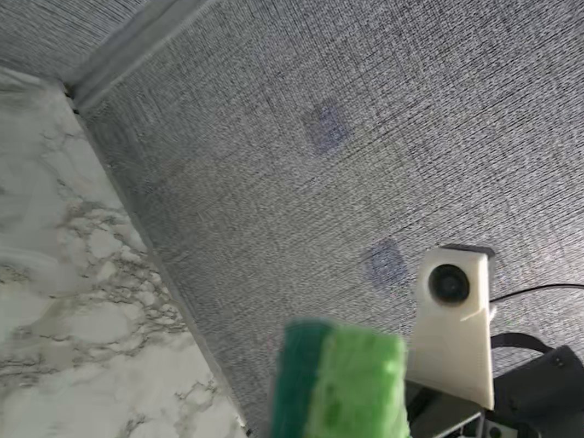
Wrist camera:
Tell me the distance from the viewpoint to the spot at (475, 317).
16.9 cm

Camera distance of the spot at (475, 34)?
53.1 cm

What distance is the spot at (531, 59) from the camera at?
51.2 cm

